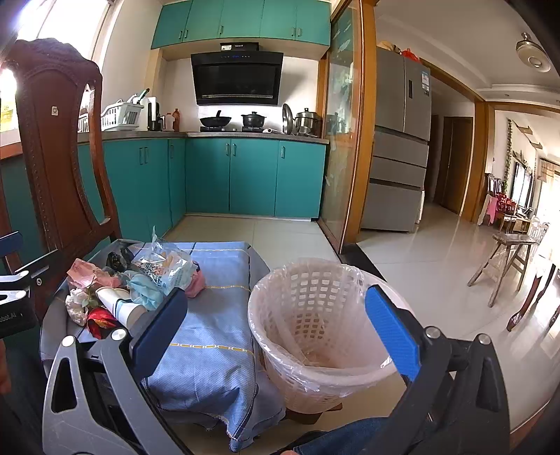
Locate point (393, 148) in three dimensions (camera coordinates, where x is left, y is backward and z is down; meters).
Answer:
(-1.040, -1.643, -0.708)

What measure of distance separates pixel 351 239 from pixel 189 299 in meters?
1.408

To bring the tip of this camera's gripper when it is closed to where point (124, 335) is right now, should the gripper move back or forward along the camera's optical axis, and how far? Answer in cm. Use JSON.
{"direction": "back", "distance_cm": 6.8}

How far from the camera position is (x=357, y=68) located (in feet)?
3.539

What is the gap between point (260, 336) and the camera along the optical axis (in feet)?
0.821

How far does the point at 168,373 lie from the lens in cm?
21.7

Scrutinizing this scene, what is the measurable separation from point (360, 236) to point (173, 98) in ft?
8.145

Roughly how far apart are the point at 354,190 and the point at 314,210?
2.315 ft

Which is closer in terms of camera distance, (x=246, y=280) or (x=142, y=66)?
(x=246, y=280)

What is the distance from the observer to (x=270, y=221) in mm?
1987

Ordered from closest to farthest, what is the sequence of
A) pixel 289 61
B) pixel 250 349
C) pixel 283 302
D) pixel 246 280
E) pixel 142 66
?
pixel 250 349, pixel 283 302, pixel 246 280, pixel 142 66, pixel 289 61

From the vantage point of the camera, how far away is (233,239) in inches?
62.65

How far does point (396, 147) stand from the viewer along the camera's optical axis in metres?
1.642

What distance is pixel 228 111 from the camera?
6.643 ft

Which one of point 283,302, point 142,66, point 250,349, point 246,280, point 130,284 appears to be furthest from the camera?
point 142,66

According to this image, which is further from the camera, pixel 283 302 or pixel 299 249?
pixel 299 249

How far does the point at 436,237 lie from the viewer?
1.975 meters

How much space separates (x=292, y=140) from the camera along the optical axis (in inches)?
69.14

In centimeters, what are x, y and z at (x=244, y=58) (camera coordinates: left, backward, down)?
(30.8, -155.9, -158.6)

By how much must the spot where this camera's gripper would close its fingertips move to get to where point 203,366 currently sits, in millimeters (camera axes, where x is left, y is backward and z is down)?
(103, -110, 156)

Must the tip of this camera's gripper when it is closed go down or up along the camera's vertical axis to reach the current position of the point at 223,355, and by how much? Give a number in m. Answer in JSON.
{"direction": "down", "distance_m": 0.147}

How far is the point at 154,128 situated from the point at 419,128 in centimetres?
227.3

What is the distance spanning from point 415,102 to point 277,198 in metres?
1.669

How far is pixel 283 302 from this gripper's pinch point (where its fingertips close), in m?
0.289

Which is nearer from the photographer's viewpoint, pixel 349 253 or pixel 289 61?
pixel 349 253

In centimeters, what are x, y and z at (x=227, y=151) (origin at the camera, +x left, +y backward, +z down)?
(43.5, -175.6, -65.3)

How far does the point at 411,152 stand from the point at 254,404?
2148mm
